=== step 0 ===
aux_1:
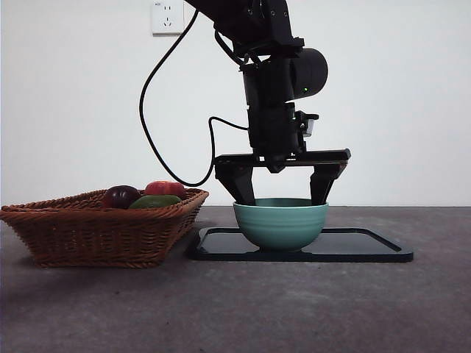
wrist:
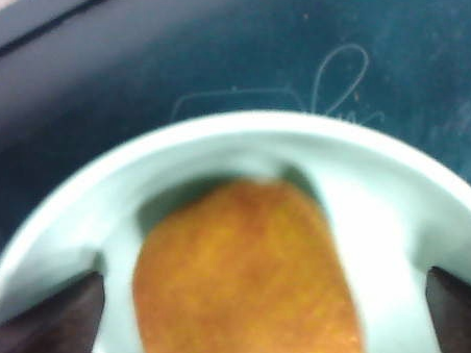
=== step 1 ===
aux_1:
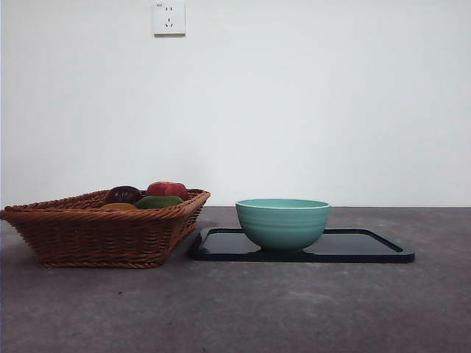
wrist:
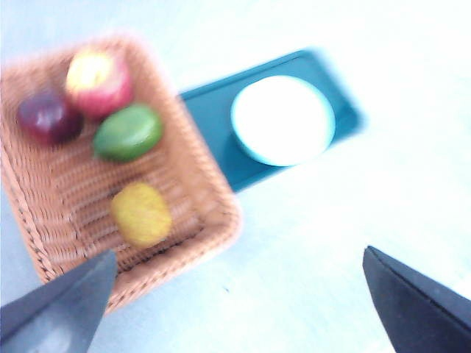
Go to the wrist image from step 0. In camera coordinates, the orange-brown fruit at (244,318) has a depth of 4in.
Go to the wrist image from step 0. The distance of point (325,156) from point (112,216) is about 2in.
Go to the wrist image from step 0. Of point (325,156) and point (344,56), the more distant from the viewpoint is point (344,56).
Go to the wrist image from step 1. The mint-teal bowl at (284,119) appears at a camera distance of 18in.
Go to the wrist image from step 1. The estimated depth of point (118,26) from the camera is 20in.
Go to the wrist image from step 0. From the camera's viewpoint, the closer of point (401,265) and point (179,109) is point (401,265).
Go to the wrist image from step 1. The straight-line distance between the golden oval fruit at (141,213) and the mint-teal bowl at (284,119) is 9in.
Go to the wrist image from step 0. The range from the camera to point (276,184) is 5in.
